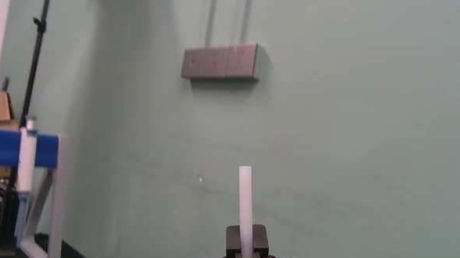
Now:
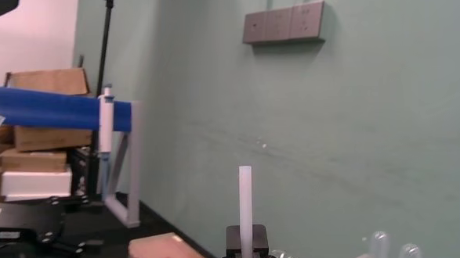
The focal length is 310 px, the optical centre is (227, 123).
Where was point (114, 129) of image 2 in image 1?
[36, 165]
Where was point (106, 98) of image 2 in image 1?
[28, 132]
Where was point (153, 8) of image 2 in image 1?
[91, 35]
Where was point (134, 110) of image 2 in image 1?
[61, 144]
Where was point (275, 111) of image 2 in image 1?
[211, 145]
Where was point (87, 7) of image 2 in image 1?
[17, 27]
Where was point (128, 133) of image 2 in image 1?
[53, 169]
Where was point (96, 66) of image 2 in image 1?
[24, 91]
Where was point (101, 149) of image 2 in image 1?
[19, 188]
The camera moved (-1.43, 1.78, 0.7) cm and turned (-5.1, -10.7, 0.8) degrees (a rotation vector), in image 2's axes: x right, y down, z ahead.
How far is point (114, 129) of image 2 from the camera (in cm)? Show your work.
Match in image 1: (36, 165)
Lens distortion: small
With the camera's turn undone = (36, 165) rotated by (5.1, 10.7, -0.8) degrees = (110, 137)
Parallax in y = 137 - 129 = 8 px, too small to triangulate
Depth by eye ≈ 68.0 cm
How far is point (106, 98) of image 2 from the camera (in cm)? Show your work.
Match in image 1: (28, 132)
Lens distortion: small
With the camera's turn undone = (28, 132) rotated by (5.1, 10.7, -0.8) degrees = (102, 107)
Parallax in y = 107 - 98 = 9 px, too small to triangulate
Depth by eye ≈ 63.4 cm
